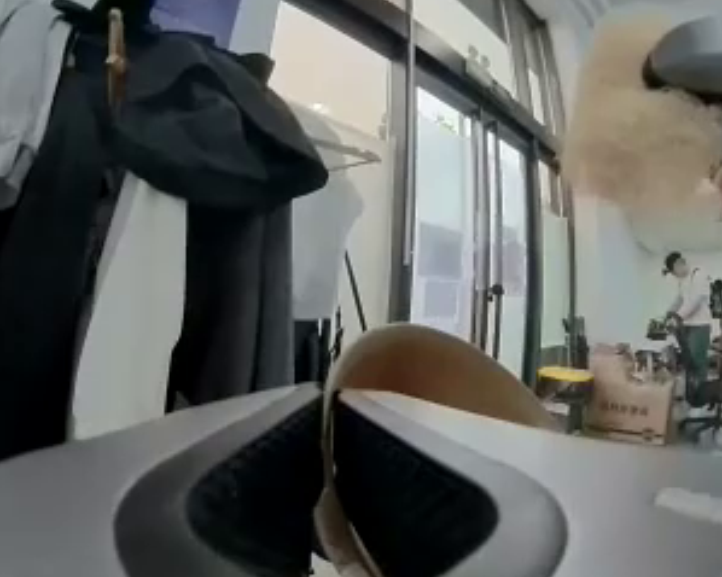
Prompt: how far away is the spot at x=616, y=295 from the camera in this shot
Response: Maybe 3.78 m.

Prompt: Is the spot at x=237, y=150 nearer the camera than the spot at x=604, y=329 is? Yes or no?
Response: Yes.

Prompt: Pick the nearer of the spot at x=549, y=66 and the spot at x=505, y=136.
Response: Going with the spot at x=505, y=136.

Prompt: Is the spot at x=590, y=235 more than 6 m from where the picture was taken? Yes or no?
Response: No.

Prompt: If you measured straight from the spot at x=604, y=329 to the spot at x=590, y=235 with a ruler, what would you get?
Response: They're about 0.95 m apart.

